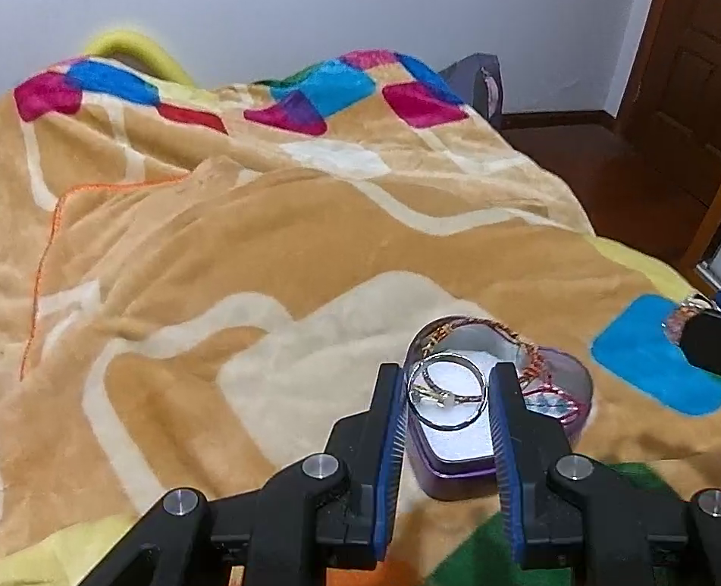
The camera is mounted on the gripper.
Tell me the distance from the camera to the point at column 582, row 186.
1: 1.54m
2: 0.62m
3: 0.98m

1

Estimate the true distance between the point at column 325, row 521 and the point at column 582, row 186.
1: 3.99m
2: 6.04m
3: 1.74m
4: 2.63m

3

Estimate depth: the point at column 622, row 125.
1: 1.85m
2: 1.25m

1

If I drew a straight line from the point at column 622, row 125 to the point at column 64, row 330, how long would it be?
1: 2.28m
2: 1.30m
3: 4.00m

1

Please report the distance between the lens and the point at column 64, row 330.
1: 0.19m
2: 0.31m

2

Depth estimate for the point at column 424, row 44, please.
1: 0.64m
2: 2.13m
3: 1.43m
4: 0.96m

3

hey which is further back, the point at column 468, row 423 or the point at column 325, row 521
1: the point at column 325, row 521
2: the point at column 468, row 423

2

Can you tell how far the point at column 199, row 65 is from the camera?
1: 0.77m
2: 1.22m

2

